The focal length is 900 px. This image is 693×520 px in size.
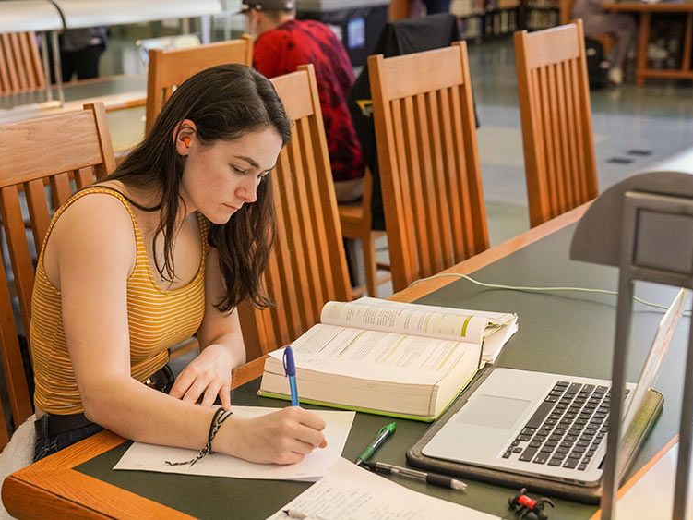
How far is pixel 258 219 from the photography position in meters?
1.39

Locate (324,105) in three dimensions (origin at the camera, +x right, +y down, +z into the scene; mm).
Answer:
(-70, -486, 2839)

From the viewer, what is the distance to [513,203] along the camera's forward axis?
4.33m

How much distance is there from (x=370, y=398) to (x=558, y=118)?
1.38m

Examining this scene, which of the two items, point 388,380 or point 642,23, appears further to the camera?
point 642,23

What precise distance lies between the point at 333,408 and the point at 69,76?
4.71 metres

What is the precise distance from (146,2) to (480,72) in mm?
5459

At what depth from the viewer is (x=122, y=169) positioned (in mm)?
1272

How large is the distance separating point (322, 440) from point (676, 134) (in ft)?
17.0

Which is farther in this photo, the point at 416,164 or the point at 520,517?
the point at 416,164

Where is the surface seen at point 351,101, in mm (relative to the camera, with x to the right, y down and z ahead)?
(14, -488, 2776)

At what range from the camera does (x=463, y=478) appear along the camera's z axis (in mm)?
955

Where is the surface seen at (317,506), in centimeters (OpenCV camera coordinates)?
(-3, 25, 90)

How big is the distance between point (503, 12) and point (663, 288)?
30.5 ft

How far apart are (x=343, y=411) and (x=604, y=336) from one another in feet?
1.46

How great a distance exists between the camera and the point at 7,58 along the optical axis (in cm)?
373

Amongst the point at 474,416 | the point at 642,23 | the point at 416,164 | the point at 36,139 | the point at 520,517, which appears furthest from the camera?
the point at 642,23

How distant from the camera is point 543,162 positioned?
7.22ft

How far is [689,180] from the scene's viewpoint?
595 millimetres

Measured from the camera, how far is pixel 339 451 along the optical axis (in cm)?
101

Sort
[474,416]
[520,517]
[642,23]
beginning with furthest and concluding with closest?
1. [642,23]
2. [474,416]
3. [520,517]

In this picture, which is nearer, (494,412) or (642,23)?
(494,412)

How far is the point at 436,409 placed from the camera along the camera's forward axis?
1080 mm
